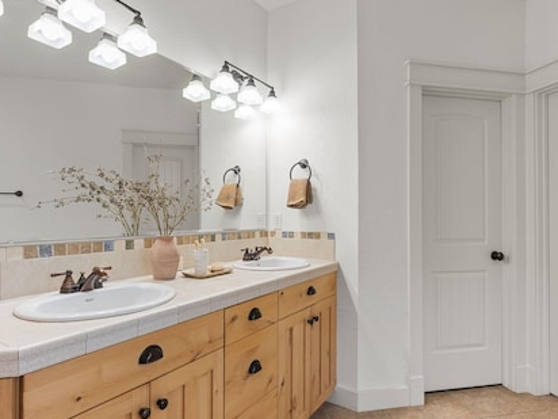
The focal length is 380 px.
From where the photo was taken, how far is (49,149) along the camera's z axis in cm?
144

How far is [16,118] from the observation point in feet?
4.47

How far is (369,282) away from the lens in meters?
2.27

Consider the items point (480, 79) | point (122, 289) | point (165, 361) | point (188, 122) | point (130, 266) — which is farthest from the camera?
point (480, 79)

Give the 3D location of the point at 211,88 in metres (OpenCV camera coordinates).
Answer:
(-0.40, -0.71, 2.23)

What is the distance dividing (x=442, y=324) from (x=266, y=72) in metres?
2.07

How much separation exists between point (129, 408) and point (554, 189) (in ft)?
8.72

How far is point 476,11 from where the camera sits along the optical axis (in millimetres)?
2464

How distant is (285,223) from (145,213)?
1011mm

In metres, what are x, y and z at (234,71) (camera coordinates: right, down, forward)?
(-0.27, -0.85, 2.33)

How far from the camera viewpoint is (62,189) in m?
1.48

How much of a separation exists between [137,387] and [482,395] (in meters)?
2.31

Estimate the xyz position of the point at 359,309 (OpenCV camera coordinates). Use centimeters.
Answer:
(48, 60, 226)

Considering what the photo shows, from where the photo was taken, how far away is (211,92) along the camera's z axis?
7.39ft

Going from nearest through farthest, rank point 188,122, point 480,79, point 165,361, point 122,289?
point 165,361 < point 122,289 < point 188,122 < point 480,79

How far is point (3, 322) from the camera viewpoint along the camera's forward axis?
983mm

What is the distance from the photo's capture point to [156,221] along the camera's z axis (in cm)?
182

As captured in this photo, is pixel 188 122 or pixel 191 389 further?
pixel 188 122

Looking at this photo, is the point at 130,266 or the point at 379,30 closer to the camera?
the point at 130,266

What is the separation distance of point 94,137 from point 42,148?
0.70 feet

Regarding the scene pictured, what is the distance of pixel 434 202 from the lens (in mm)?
2463

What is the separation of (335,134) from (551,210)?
148 cm

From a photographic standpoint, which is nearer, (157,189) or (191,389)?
(191,389)
